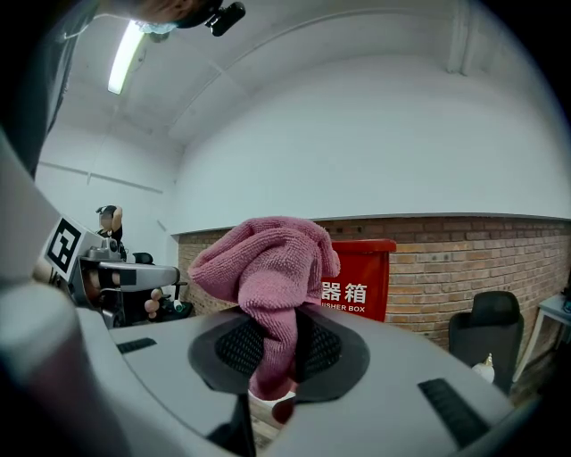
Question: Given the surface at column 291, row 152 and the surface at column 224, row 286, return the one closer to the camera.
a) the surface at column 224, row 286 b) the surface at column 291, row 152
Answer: a)

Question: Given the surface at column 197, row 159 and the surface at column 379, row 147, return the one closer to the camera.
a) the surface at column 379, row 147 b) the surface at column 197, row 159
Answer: a)

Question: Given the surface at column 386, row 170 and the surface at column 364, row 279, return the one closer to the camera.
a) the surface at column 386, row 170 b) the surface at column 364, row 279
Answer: b)

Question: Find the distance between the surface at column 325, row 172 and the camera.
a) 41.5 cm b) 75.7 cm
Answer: b)

